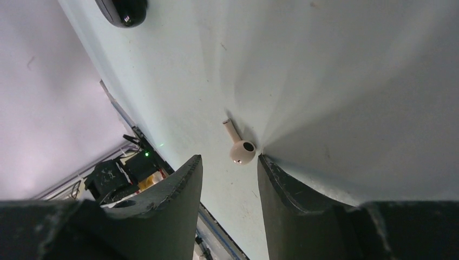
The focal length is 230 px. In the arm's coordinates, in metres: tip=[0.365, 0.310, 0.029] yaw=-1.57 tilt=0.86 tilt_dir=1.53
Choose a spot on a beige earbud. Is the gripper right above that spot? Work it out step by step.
Beige earbud: at (243, 151)
Going straight down, the gripper lands at: (235, 154)
Offset right in the picture ≈ 0.004 m
Offset up in the picture ≈ 0.005 m
Picture right, in the arm's axes = (cos(yaw), sin(yaw)) = (cos(-1.57), sin(-1.57)) = (0.001, -1.000)
Picture up, in the arm's axes = (-sin(yaw), cos(yaw)) = (1.000, 0.001)
Move = offset right × picture right + offset up × picture up = 0.004 × (0.001, -1.000) + 0.005 × (1.000, 0.001) = (0.005, -0.004) m
Target = tip + move = (0.365, 0.310) + (0.005, -0.004) = (0.370, 0.306) m
Distance to move = √(0.005² + (-0.004)²) = 0.006 m
Lined up (within 0.02 m)? 0.006 < 0.02, so yes
